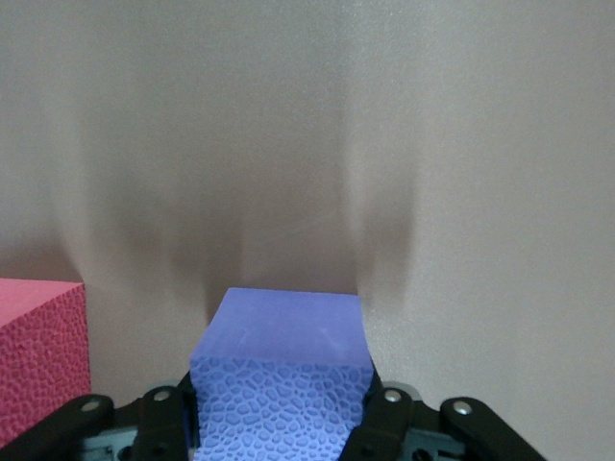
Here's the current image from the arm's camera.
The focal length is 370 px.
(1) Given point <294, 150> and point <209, 434>, return the one farther from the camera.
Solution: Point <294, 150>
(2) camera to point <308, 251> distance pls
Solution: About 168 mm
(3) Say the depth of point <215, 214>.
Solution: About 165 mm
(4) what depth is point <373, 302> at
Solution: About 172 mm
(5) Let me check the distance from point <215, 214> to point <143, 286>.
Solution: About 49 mm
